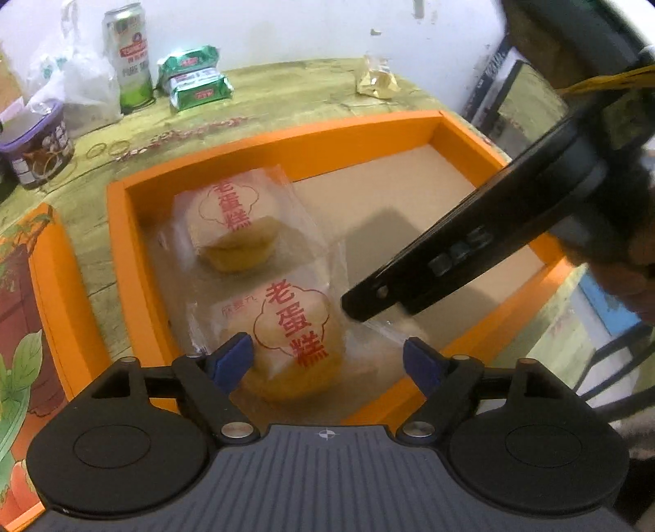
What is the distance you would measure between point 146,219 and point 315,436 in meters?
0.238

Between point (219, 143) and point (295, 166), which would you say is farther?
point (219, 143)

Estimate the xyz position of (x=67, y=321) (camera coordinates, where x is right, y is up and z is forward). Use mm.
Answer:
(-171, -35, 145)

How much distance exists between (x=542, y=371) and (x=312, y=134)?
10.09 inches

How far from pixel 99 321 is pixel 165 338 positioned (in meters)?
0.093

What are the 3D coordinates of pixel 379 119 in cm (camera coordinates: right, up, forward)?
(5.5, 15.9, 29.6)

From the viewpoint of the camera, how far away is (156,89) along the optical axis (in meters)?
0.386

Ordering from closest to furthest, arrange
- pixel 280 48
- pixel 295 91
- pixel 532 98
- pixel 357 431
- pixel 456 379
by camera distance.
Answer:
1. pixel 357 431
2. pixel 456 379
3. pixel 295 91
4. pixel 280 48
5. pixel 532 98

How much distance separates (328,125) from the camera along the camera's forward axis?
27.3 centimetres

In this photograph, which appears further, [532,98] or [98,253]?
[532,98]

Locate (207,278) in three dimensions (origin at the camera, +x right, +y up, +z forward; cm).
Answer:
(-9.0, -0.7, 21.8)

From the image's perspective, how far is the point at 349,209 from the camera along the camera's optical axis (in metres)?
0.282

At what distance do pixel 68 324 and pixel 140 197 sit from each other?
0.378ft

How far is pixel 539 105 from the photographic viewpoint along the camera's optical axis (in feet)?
2.027

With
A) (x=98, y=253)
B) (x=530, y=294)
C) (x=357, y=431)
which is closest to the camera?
(x=357, y=431)

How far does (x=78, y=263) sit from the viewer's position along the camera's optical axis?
209 mm

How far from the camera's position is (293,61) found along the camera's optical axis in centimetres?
49.3

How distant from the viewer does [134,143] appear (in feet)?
1.000

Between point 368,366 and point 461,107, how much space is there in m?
1.016

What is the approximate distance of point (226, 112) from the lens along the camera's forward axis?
357 millimetres

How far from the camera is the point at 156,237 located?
0.230m

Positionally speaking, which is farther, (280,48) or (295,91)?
(280,48)

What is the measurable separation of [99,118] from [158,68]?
0.369 feet
